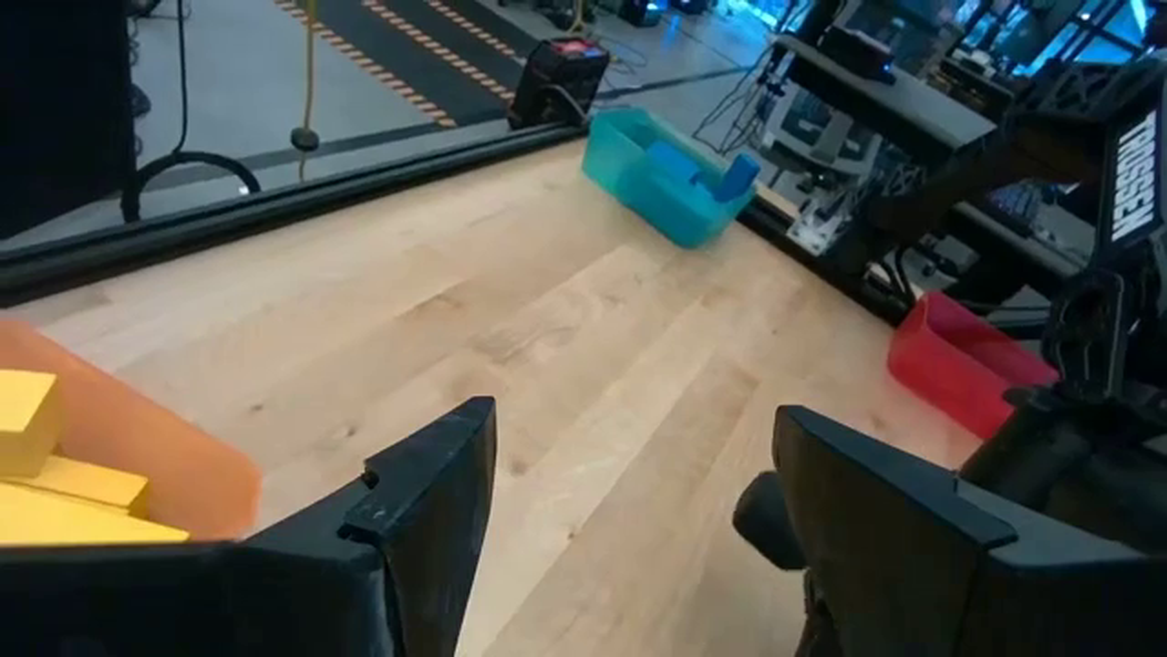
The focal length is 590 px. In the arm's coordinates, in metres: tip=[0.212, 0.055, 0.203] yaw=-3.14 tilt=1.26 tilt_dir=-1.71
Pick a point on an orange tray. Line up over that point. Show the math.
Orange tray: pixel (123, 435)
Where the gripper would land: below the picture
Error right in the picture ≈ -0.153 m
Error up in the picture ≈ 0.096 m
Picture right, in the arm's axes = (cos(yaw), sin(yaw)) = (cos(-3.14), sin(-3.14)) = (-1.000, -0.002)
Picture up, in the arm's axes = (-sin(yaw), cos(yaw)) = (0.002, -1.000)
Move = error right × picture right + error up × picture up = -0.153 × (-1.000, -0.002) + 0.096 × (0.002, -1.000) = (0.153, -0.096) m
Goal = tip + move = (0.212, 0.055) + (0.153, -0.096) = (0.365, -0.041) m
Length of the move = √(0.153² + (-0.096)²) = 0.181 m
Already lined up (within 0.02 m)? 0.181 ≥ 0.02, so no
